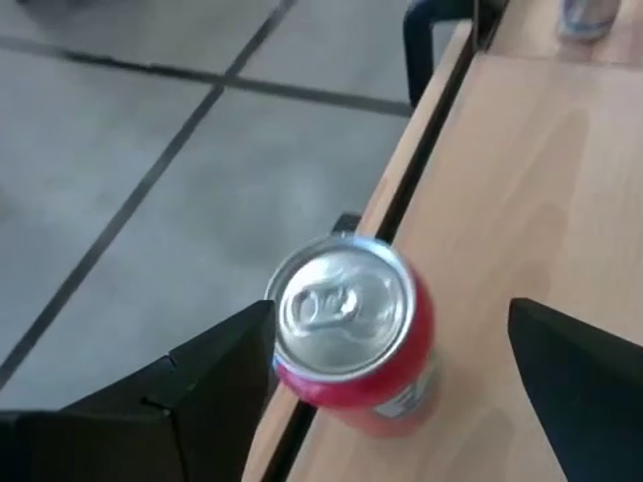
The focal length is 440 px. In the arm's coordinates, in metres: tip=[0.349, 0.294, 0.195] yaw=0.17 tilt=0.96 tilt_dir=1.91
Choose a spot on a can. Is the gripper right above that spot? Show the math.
Can: at (354, 334)
Going straight down, the gripper lands at: (413, 362)
Error right in the picture ≈ -0.017 m
Error up in the picture ≈ 0.008 m
Picture right, in the arm's axes = (cos(yaw), sin(yaw)) = (cos(0.17), sin(0.17)) = (0.986, 0.169)
Picture up, in the arm's axes = (-sin(yaw), cos(yaw)) = (-0.169, 0.986)
Move = error right × picture right + error up × picture up = -0.017 × (0.986, 0.169) + 0.008 × (-0.169, 0.986) = (-0.018, 0.005) m
Target = tip + move = (0.349, 0.294) + (-0.018, 0.005) = (0.331, 0.299) m
Length of the move = √((-0.018)² + 0.005²) = 0.019 m
Lined up (within 0.02 m)? 0.019 < 0.02, so yes
